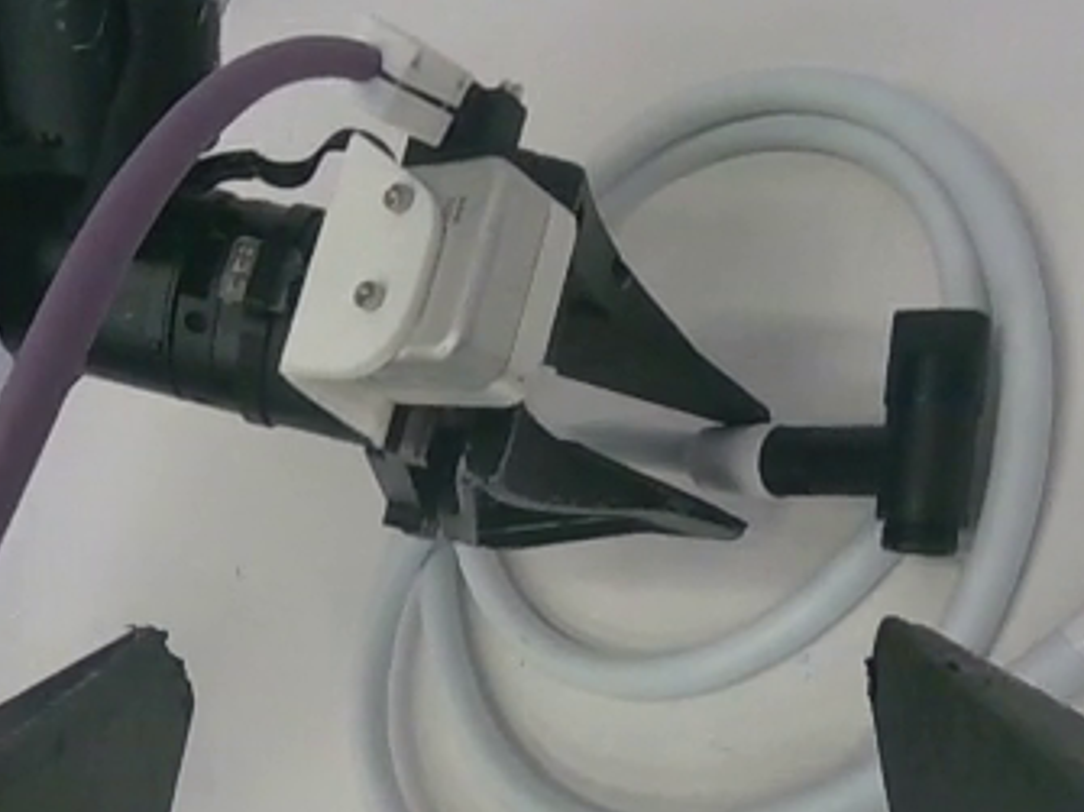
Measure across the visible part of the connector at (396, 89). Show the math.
Actual size ≈ 1.5 cm
Edges: (382, 116), (423, 43)
Apparent size = √((423 - 382)² + (116 - 43)²) = 84 px
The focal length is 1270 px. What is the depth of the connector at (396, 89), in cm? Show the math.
Depth = focal length · actual size / apparent size = 1270 · 1.5 / 84 = 22.7 cm
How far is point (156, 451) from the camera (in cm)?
70.3
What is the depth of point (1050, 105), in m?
0.370
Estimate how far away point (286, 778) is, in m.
0.515
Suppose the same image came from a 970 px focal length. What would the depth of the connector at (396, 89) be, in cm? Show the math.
Depth = focal length · actual size / apparent size = 970 · 1.5 / 84 = 17.3 cm
